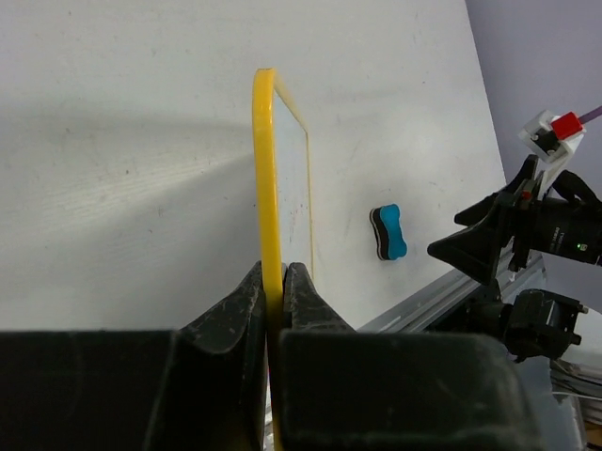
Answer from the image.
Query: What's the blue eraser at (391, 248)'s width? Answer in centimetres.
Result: 3.5
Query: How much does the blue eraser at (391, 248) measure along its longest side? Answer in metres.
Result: 0.071
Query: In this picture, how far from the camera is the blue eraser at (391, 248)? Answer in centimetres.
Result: 48.1
